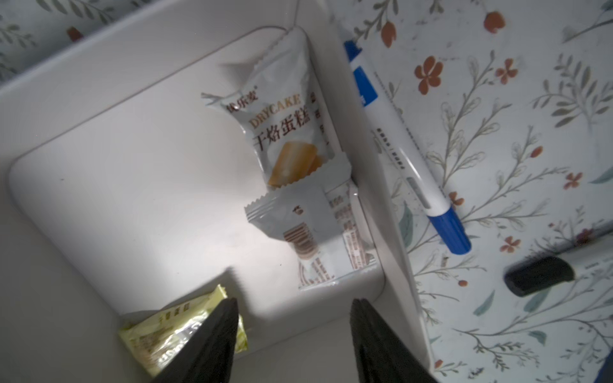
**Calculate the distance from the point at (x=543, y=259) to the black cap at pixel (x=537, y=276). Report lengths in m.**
About 0.018 m

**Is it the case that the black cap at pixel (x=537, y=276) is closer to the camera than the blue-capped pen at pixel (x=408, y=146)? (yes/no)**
No

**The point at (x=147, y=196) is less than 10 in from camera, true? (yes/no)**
Yes

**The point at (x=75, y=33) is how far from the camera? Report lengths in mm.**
About 104 mm

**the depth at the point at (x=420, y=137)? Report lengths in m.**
About 0.131 m

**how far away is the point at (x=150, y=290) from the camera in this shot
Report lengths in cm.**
About 14.8 cm

